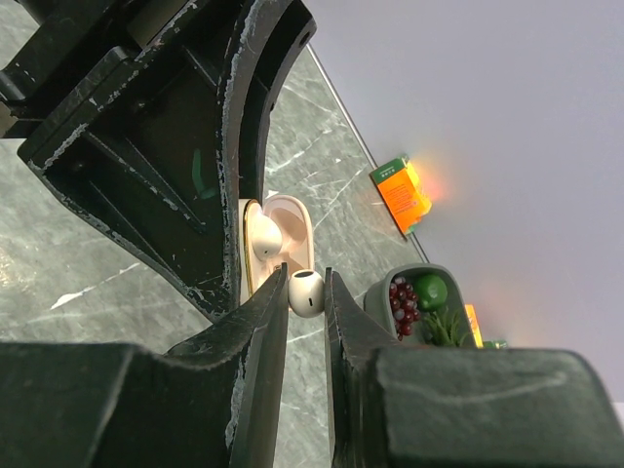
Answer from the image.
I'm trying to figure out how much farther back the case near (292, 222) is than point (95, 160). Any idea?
3.4 centimetres
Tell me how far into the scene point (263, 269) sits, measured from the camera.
15.7 centimetres
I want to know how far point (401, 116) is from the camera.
76.9 centimetres
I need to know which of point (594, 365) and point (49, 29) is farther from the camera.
point (594, 365)
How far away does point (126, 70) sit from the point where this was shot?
10.9 centimetres
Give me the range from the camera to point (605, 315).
68.5 centimetres
